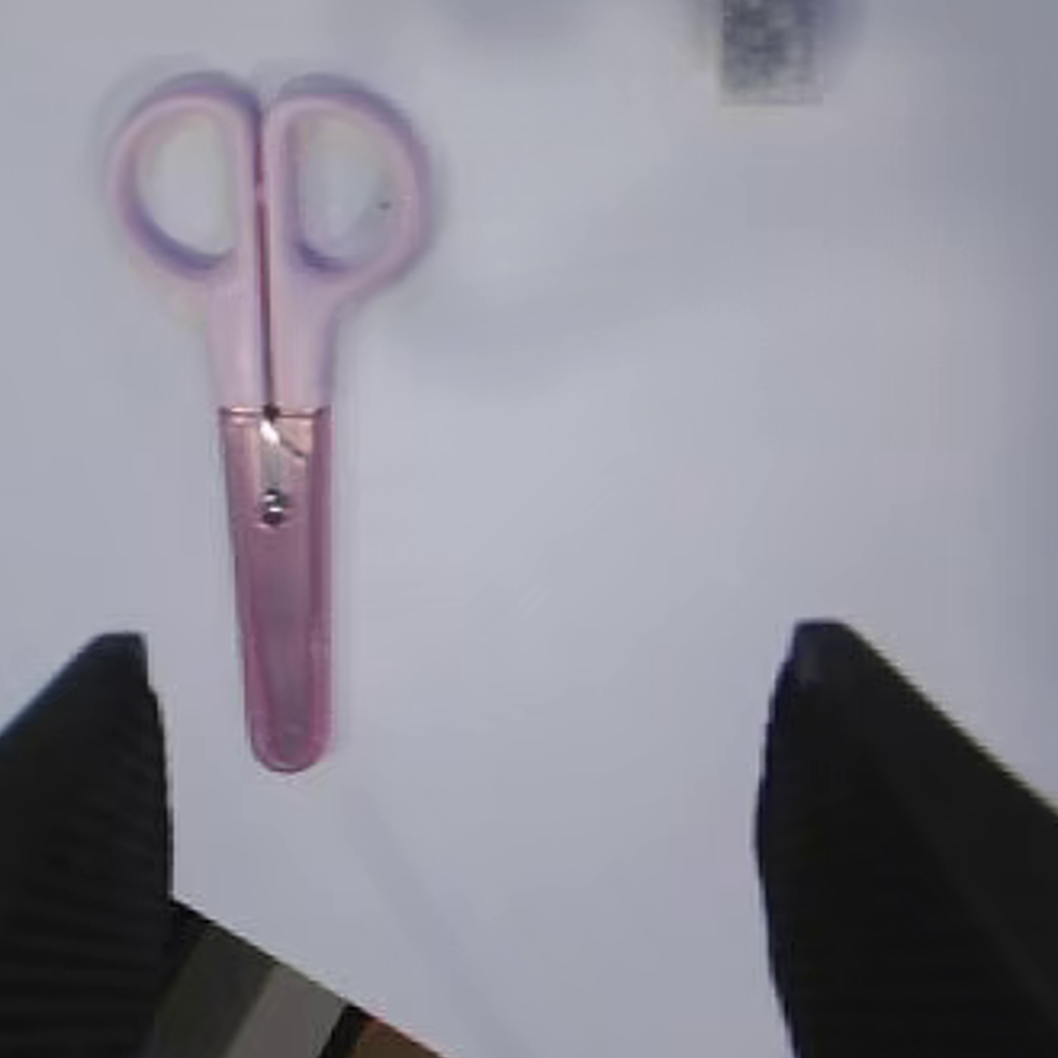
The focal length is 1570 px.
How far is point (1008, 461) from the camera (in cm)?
26.5
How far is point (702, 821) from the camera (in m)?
0.288
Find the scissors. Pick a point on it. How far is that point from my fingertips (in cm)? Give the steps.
Where the fingertips would meet: pixel (454, 674), depth ≈ 12.1 cm
Scissors: pixel (274, 297), depth ≈ 26.9 cm
Ahead = object depth - fingertip depth = 26.9 - 12.1 = 14.8 cm
Right of the fingertips ≈ -3.2 cm
Down from the fingertips ≈ -3.3 cm
Total distance = √(ahead² + right² + down²) = √(14.8² + (-3.2)² + (-3.3)²) = 15.5 cm
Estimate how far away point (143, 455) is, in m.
0.283
